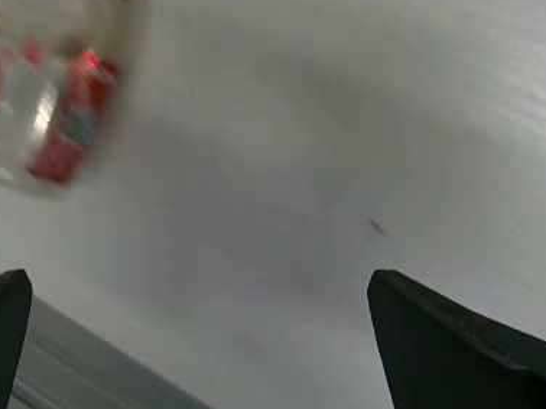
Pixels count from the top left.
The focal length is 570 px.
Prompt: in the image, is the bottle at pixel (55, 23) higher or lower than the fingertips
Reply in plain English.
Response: The bottle at pixel (55, 23) is higher in the image.

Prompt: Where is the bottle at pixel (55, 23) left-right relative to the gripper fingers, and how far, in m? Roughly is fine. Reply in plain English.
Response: The lateral offset of the bottle at pixel (55, 23) from the gripper fingertips is 0.06 m to the left.

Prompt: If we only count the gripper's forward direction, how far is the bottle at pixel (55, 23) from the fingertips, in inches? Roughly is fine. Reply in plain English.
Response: Along where the gripper points, the separation between its tips and the bottle at pixel (55, 23) is 5 in.

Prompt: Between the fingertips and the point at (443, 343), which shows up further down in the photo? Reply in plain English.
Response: In the photo, the point at (443, 343) appears further down.

